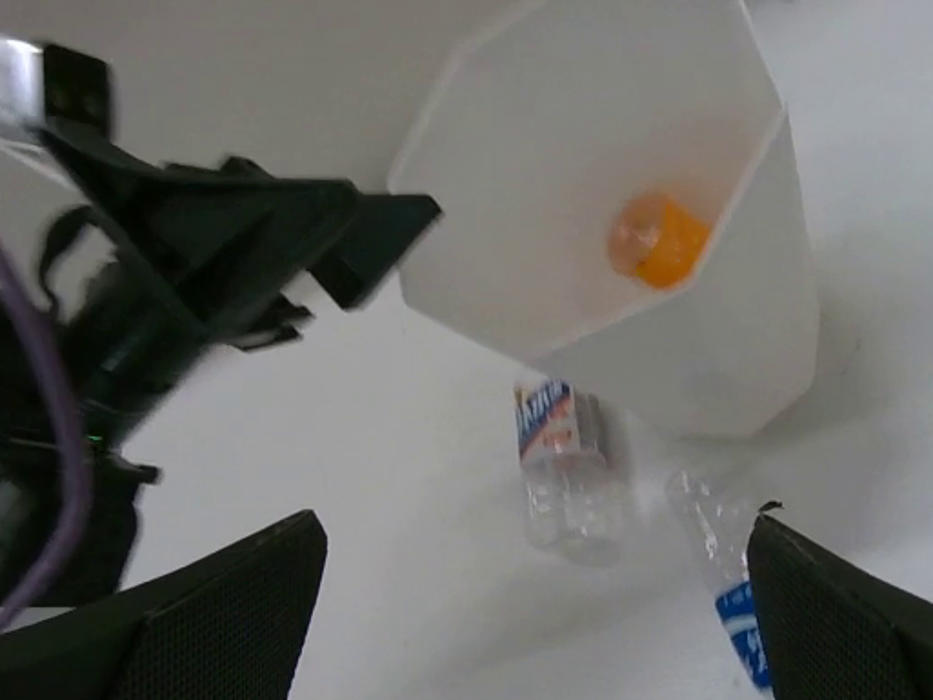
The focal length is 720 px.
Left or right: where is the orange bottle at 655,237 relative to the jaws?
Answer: right
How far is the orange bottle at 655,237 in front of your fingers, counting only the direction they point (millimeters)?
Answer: 390 millimeters
